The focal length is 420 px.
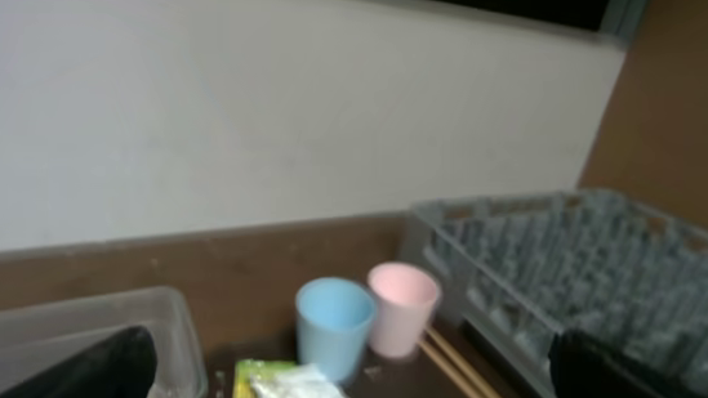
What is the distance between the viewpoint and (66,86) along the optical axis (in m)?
0.491

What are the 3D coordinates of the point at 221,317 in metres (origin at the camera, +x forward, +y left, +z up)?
(0.484, 0.154, -0.138)

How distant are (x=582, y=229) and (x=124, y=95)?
765mm

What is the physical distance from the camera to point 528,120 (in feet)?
2.892

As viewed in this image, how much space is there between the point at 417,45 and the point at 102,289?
57.3 cm

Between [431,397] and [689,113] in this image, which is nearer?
[431,397]

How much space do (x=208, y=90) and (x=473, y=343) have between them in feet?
1.535

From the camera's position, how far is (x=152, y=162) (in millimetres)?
573

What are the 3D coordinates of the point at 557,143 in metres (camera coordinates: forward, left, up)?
(0.963, -0.471, 0.128)

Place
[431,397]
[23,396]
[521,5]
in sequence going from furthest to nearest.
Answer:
[521,5], [431,397], [23,396]

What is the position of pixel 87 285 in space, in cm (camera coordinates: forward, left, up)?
(50.0, 32.1, -10.4)

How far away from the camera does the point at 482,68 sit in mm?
771

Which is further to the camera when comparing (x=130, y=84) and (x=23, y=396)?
(x=130, y=84)

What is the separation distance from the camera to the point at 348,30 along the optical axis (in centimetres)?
62.3

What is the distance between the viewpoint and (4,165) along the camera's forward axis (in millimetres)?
496

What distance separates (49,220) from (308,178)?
0.362m

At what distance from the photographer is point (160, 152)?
1.875 feet

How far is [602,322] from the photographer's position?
54.3 cm

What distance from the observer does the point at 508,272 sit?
2.083 feet

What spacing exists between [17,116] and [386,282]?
0.466 metres

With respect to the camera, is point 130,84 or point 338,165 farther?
point 338,165

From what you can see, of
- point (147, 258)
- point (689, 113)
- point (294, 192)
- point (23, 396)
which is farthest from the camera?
point (689, 113)

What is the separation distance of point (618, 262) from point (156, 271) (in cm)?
72.7
